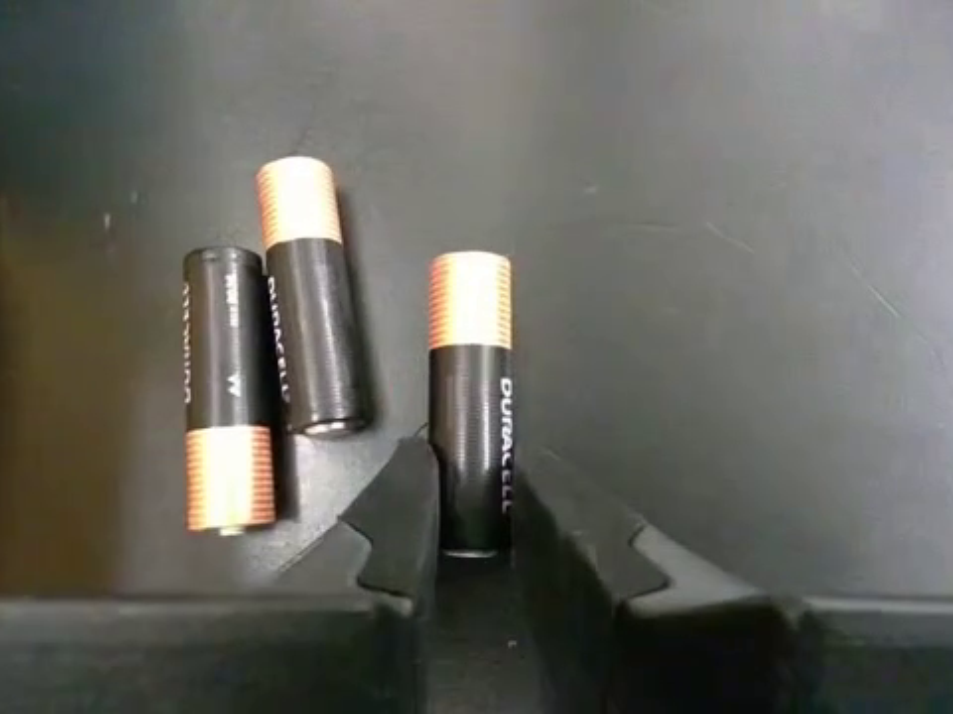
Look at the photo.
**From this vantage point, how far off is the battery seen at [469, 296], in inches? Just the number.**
4.0

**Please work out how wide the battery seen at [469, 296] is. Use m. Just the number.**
0.013

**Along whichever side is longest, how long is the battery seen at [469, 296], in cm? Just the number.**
4.7

